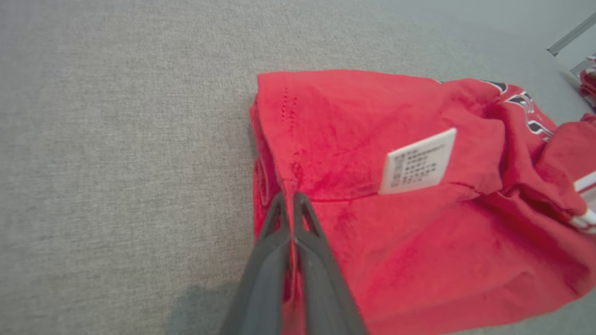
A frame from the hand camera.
Which one is more distant from the lens: the spot at pixel <308, 156> or the spot at pixel <96, 52>? -> the spot at pixel <96, 52>
Depth estimate for the spot at pixel <65, 215>, please. Give it in cm. -> 10cm
The spot at pixel <241, 177> is how far from the camera? Give it in cm. -> 13cm
In this picture, how far from the camera is the spot at pixel <277, 111>? Give it in cm. -> 12cm
Along the viewing direction, how far away is the spot at pixel <182, 196>? Give it in cm. -> 11cm
please estimate depth for the spot at pixel <107, 93>
Give it in cm. -> 13cm
